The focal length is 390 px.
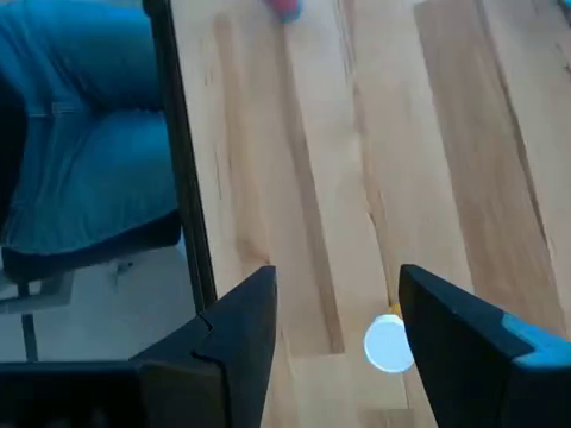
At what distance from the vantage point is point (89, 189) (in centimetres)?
47.5

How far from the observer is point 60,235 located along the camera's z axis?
0.48 m

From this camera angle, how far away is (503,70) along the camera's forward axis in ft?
0.73

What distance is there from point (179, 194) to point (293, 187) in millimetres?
101

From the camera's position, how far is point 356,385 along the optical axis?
0.847 feet

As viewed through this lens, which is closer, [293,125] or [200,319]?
[200,319]

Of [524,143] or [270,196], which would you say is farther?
[270,196]

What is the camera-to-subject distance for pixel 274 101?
283 millimetres

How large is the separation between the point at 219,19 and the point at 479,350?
0.31 meters

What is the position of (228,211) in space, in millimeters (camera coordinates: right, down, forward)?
(-43, -2, 299)

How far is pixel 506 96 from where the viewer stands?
222 mm

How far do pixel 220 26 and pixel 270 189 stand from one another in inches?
5.32

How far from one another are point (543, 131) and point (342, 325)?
0.17 metres

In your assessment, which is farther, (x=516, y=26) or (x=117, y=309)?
(x=117, y=309)

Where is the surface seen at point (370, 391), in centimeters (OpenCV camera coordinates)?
(5.7, 11.9, 25.4)

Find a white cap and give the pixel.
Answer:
(389, 344)

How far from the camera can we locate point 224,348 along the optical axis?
6.2cm

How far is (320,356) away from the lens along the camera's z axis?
0.27 metres
